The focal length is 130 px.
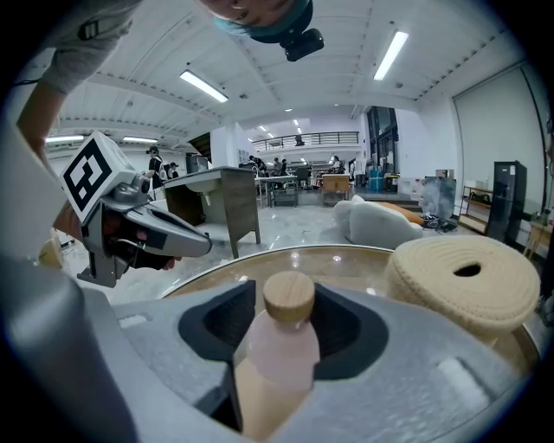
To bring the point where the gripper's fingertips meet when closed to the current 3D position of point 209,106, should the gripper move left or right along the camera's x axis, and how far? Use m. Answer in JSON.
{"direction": "left", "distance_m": 1.831}

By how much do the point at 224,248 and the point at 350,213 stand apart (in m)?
1.312

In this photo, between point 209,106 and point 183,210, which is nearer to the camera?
point 183,210

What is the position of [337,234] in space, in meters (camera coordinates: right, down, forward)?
(0.685, 0.197, 1.488)

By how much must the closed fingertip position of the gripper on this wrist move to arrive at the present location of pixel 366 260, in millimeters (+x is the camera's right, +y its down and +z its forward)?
(218, 53, 170)

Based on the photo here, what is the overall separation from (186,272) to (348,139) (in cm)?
887.2

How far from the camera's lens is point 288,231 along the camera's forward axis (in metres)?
1.723

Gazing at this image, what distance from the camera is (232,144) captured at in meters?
3.555

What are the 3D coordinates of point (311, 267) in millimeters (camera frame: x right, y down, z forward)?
(75, 122, 300)

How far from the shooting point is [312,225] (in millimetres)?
1895

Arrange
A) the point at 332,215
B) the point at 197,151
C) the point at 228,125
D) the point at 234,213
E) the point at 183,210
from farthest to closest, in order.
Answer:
the point at 197,151 → the point at 228,125 → the point at 332,215 → the point at 183,210 → the point at 234,213

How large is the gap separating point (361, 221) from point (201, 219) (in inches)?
69.88

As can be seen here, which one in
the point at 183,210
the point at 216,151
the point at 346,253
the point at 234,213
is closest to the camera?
the point at 346,253

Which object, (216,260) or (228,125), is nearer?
(216,260)

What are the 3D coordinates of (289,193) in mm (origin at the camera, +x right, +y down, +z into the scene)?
(269, -731, 3813)

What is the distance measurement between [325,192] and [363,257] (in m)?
3.111

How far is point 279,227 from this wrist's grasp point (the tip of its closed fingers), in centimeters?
182.1

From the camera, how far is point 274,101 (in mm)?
2785

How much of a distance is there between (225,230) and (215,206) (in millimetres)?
349

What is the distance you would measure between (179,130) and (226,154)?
2.025 m

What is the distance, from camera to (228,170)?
0.871m

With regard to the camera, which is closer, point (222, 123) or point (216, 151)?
point (222, 123)

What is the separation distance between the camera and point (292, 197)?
3580 mm

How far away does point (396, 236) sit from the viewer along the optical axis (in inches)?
31.92

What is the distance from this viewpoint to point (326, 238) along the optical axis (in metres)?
1.410

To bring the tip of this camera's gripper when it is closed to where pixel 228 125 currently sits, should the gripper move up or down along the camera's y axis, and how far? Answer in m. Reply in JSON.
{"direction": "up", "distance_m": 2.944}

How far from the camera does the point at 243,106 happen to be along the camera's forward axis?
9.822 ft
